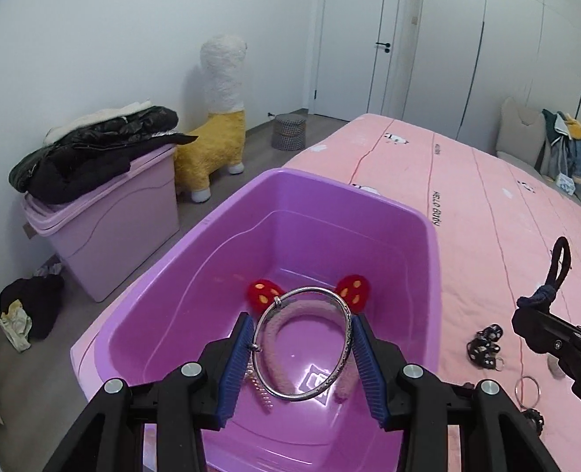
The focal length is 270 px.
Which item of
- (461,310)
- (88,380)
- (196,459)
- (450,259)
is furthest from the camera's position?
(450,259)

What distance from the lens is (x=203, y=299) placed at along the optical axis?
302 millimetres

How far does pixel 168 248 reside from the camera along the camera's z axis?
3.951 ft

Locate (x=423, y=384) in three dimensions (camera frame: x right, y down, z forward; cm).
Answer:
(4.0, 4.5, 6.5)

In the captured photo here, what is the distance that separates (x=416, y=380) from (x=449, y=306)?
0.473 metres

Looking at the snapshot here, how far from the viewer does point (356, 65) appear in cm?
246.5

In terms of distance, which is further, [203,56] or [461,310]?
[203,56]

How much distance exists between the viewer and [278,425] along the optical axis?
281mm

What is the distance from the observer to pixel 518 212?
774 millimetres

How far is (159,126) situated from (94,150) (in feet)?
1.059

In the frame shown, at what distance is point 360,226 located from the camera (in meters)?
0.392

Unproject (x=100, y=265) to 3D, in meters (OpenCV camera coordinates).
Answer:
(-0.765, 0.104, 0.881)

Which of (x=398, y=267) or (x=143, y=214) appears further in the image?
(x=143, y=214)

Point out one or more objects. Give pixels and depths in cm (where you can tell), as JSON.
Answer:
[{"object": "plush alpaca", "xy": [219, 134], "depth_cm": 148.5}, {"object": "silver bangle", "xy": [349, 322]}, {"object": "lilac storage box", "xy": [118, 221], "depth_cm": 90.0}, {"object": "purple plastic bin", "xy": [390, 217], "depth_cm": 36.4}]

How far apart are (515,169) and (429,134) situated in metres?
0.579

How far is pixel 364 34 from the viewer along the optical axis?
219.5 centimetres

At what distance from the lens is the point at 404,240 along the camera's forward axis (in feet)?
1.197

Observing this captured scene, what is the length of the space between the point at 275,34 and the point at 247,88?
2.103ft
